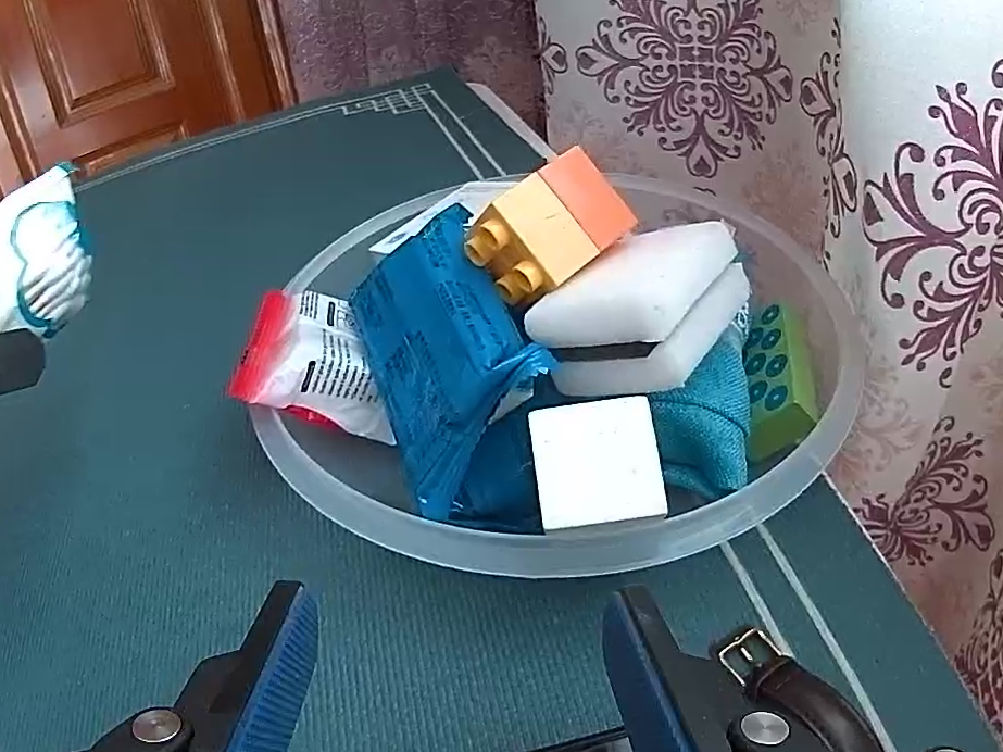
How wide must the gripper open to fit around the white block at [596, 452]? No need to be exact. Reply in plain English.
3 centimeters, roughly.
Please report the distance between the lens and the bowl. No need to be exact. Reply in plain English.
That's 19 centimeters.
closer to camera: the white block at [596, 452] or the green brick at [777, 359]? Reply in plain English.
That would be the white block.
